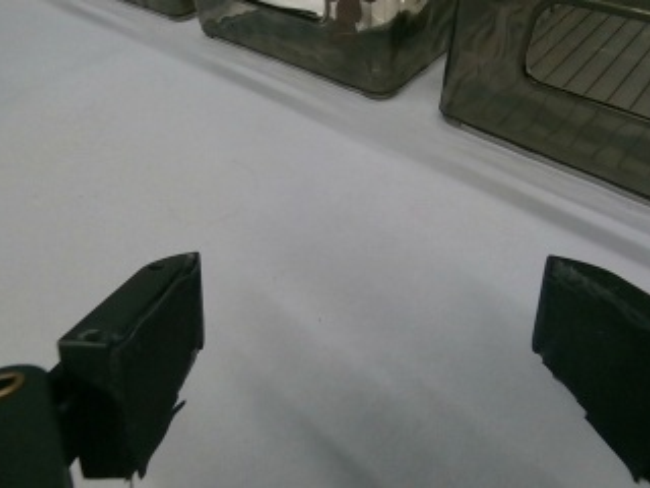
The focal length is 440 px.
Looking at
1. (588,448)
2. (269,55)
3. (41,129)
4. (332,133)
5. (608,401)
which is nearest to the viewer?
(608,401)

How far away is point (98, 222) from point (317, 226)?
91 millimetres

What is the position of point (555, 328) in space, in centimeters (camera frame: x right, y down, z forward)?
(4.6, 1.7, 8.8)

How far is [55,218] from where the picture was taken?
18.6 centimetres

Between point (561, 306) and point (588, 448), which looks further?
point (588, 448)

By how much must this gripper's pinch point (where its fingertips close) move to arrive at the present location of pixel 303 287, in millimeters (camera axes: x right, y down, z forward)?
(-16, 8, 39)

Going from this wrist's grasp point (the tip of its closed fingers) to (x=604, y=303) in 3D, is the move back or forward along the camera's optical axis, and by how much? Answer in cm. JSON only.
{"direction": "back", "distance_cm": 3.7}

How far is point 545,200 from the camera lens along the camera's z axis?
0.554 ft

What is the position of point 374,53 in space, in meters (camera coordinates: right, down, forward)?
(0.023, -0.089, 0.206)

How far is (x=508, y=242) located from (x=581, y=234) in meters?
0.026

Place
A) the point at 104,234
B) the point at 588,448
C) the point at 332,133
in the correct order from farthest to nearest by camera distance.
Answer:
the point at 332,133 > the point at 104,234 > the point at 588,448

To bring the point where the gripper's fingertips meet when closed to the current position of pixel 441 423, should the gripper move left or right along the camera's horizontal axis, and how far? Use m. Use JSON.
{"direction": "right", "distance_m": 0.023}

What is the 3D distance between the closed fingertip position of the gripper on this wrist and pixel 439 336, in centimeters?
4.2

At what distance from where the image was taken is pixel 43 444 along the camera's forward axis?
49 millimetres

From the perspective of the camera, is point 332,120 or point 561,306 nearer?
point 561,306

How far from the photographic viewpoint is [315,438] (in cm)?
12.0

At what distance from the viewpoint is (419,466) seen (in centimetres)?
11.3

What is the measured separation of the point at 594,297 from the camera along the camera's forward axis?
7.8 cm

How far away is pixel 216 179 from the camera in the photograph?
19.2cm

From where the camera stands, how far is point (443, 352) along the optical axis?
13.2 cm

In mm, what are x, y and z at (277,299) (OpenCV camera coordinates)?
(-16, 19, 149)

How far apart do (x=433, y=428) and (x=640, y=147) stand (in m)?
0.122

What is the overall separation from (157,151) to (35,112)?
3.62 inches

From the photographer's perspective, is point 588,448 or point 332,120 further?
point 332,120

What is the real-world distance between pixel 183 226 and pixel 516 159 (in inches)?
5.51

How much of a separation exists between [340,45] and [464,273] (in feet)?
0.428

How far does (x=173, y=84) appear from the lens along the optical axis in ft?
0.815
